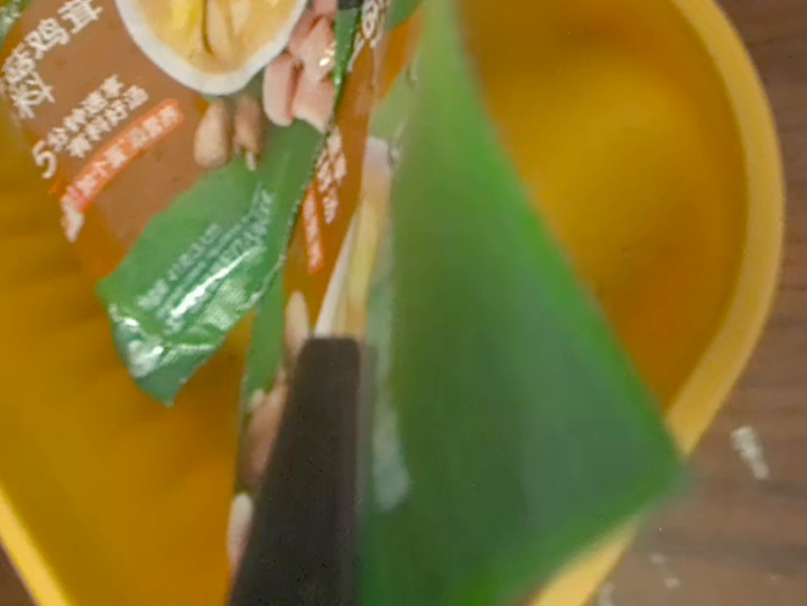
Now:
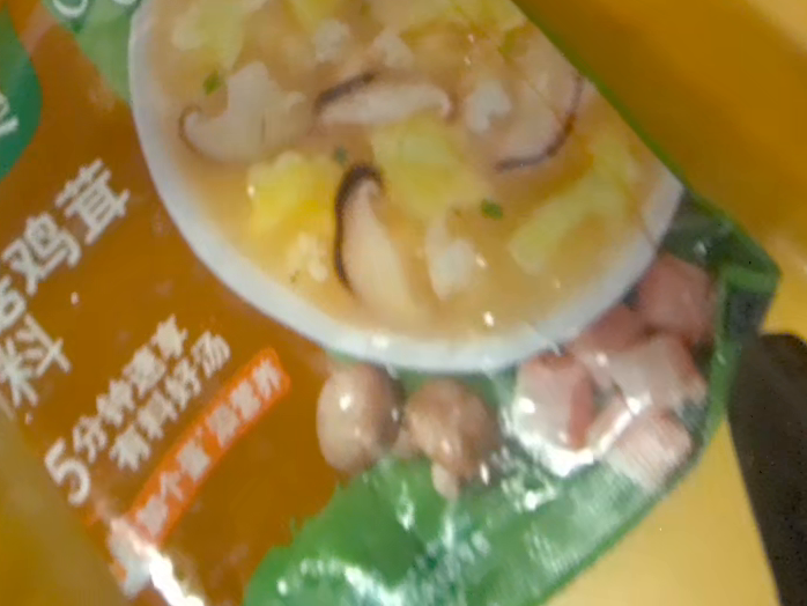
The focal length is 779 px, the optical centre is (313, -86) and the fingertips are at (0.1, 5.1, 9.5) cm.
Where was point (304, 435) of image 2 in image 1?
[186, 148]
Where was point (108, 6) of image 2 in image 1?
out of view
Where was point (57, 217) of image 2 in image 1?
[58, 20]
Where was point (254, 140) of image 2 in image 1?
out of view
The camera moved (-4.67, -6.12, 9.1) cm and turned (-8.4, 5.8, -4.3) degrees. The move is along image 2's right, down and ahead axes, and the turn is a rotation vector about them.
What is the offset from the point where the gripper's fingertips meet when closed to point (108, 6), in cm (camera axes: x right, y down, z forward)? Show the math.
Same point in image 1: out of view, so can't triangulate
Depth by eye: about 14.2 cm
Right of the camera = (x - centre x) * depth / focal length = (108 - 313) * 14.2 / 779 = -3.7 cm
Down from the camera = (y - centre y) * depth / focal length = (6 - (-86)) * 14.2 / 779 = 1.7 cm
Offset = (right, down, depth) - fingertips = (-3.7, 1.7, 14.2) - (0.1, 5.1, 9.5) = (-3.8, -3.4, 4.7) cm
If I closed now, would that point be between the fingertips? no
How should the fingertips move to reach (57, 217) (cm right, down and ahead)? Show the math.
Same point in image 1: (58, 20)
Lens distortion: small
Corrected for the turn = (58, 20) rotated by (8.4, -5.8, 4.3) degrees = (-34, -116)
Disparity in y = -116 - 217 = -333 px
Pixels from centre = -116 - (-86) = -30 px
Depth = (focal length * move down - pixels from centre * move ahead) / disparity = (779 * (-6.12) - (-30) * 9.1) / (-333) = (-4767.48 - (-273)) / (-333) = -4494.48 / (-333) = 13.5 cm
Right of the camera: about -4.5 cm
Down from the camera: about 4.9 cm
Offset = (right, down, depth) - fingertips = (-4.5, 4.9, 13.5) - (0.1, 5.1, 9.5) = (-4.6, -0.2, 4.0) cm
If I closed now, would that point be between the fingertips? no
